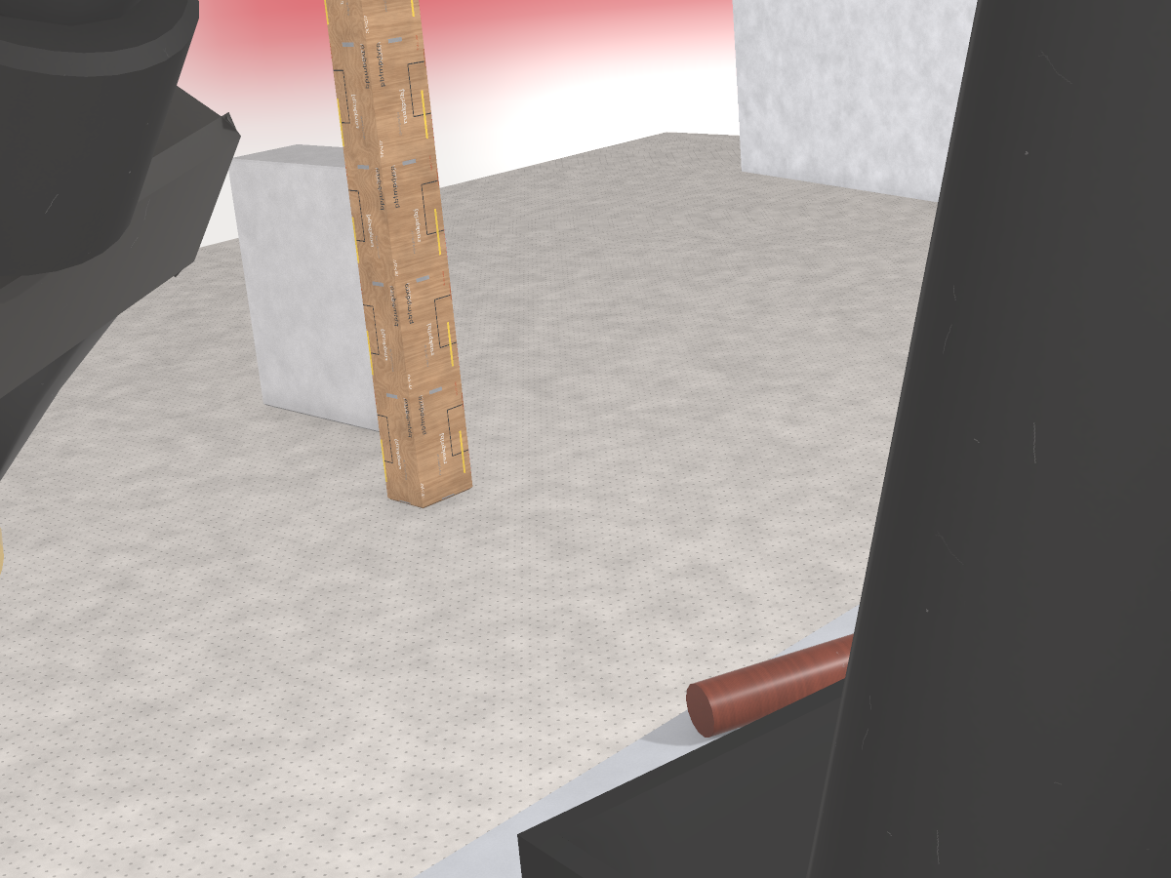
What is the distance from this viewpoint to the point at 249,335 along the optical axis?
4.062 m

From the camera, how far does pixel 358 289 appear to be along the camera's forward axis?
314.6 cm

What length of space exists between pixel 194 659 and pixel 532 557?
53.6 centimetres

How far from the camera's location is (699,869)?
498 mm

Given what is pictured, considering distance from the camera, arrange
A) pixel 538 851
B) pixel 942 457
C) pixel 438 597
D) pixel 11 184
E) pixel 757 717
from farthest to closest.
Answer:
pixel 438 597 → pixel 757 717 → pixel 538 851 → pixel 11 184 → pixel 942 457

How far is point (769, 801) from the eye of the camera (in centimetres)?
51.1

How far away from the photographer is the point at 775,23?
533.5 cm

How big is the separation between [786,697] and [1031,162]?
0.612m

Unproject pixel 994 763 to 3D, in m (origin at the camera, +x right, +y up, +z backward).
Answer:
(0.044, -0.035, -0.180)

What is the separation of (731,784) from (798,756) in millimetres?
28

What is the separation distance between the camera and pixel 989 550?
17.2cm

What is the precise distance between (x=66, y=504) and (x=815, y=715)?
265.8cm

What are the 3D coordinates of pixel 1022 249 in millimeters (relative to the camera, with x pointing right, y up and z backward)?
(42, 18, -160)

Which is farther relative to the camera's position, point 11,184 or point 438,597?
point 438,597

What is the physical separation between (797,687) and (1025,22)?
0.619 m

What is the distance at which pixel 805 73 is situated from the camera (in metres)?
5.267

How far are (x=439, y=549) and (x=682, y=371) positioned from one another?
0.983 m

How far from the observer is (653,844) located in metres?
0.484

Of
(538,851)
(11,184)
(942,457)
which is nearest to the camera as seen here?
(942,457)

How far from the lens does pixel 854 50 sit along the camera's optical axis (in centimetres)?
504.9

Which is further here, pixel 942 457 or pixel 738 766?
pixel 738 766

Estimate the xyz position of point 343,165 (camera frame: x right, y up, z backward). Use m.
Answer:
(-0.445, 0.504, -3.103)

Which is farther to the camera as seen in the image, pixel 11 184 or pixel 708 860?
pixel 708 860
